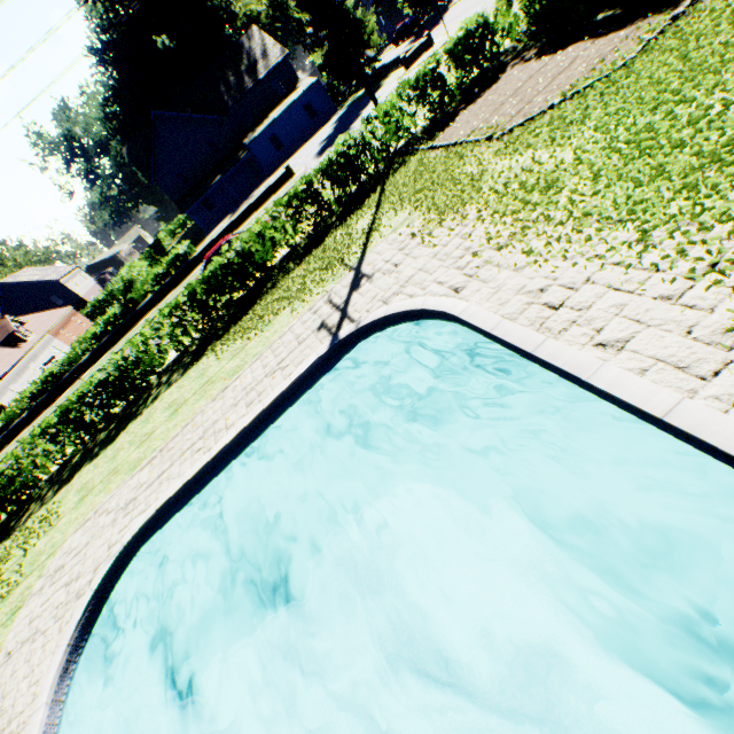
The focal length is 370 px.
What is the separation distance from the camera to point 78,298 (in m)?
55.1

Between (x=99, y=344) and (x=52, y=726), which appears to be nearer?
(x=52, y=726)

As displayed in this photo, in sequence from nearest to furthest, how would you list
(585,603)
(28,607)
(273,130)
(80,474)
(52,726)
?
1. (585,603)
2. (52,726)
3. (28,607)
4. (80,474)
5. (273,130)

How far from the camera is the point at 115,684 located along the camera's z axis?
24.1 ft

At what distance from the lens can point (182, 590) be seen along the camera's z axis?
8984mm

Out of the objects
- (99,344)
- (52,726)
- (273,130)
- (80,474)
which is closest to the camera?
(52,726)

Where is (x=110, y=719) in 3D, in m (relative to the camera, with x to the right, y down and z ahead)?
(-4.81, 6.61, 6.88)

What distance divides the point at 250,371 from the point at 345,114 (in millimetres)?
34031

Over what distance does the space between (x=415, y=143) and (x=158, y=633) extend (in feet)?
57.0

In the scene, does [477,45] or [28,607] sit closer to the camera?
[28,607]

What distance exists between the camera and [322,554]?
28.1 feet

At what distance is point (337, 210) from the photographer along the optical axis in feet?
47.2

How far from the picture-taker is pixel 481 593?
6.04 metres

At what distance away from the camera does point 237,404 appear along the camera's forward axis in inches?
364

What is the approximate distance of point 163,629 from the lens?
27.9ft

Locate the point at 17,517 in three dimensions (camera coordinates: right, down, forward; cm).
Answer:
(-1380, 596, 1450)

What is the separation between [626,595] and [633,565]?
41 centimetres

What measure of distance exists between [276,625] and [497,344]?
7.60 m

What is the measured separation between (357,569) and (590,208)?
26.5ft

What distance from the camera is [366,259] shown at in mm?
10180

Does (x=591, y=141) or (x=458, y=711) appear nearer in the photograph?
(x=458, y=711)

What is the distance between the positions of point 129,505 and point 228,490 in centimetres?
279

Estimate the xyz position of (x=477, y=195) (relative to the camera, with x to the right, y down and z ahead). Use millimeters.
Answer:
(2587, -4008, 8578)
